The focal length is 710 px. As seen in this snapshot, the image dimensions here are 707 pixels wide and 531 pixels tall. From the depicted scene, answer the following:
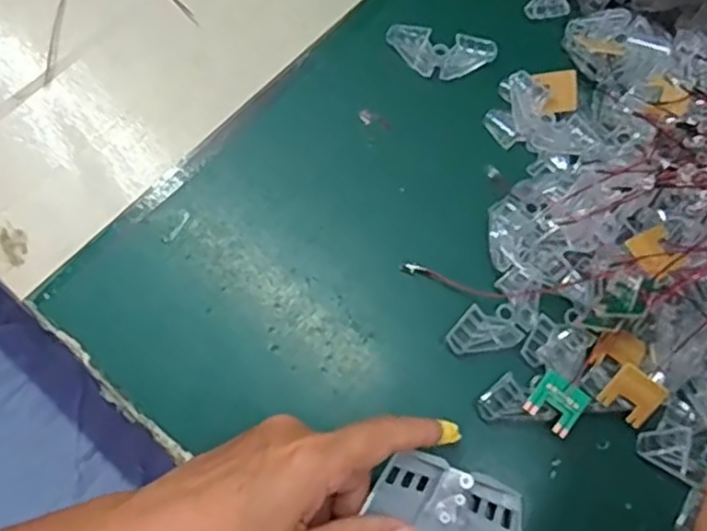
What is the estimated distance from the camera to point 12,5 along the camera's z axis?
17.62 inches

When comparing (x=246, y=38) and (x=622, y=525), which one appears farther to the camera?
(x=246, y=38)

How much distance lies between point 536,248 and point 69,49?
1.023 ft

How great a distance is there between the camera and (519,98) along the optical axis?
422 mm

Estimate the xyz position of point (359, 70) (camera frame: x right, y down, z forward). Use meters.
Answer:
(0.004, -0.123, 0.438)

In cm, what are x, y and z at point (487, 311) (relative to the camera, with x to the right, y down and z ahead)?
(7.3, 2.5, 38.7)

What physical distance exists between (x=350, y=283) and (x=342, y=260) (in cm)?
1.4

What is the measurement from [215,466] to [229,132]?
20.4 cm

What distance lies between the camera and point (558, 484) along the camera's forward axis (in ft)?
1.210

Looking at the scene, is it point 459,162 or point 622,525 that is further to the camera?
point 459,162

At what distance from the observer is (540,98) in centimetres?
42.0

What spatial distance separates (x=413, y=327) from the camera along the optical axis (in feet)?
1.276

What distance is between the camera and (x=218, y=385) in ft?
1.249

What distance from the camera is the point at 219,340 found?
1.272 feet

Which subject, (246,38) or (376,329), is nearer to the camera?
(376,329)

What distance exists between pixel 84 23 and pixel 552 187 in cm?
31.0

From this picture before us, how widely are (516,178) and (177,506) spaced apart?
0.828 feet

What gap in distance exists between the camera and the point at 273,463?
0.301 m

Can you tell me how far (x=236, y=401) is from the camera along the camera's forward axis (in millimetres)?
379

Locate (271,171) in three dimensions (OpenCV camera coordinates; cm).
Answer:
(-4.9, -5.6, 41.7)

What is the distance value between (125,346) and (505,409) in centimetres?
20.5
